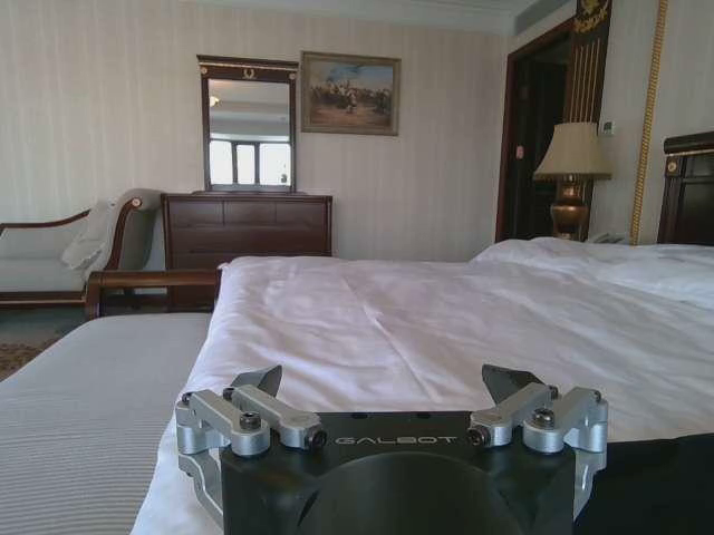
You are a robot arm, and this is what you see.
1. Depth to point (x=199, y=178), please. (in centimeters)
339.6 cm from the camera.
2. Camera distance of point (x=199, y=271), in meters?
It's about 1.638 m away.
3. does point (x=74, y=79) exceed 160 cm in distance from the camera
Yes.
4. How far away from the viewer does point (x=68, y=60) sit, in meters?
3.091 m or so.
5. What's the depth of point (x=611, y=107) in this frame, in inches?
Its depth is about 103.1 in.
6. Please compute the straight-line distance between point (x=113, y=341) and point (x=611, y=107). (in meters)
Looks like 2.865 m.
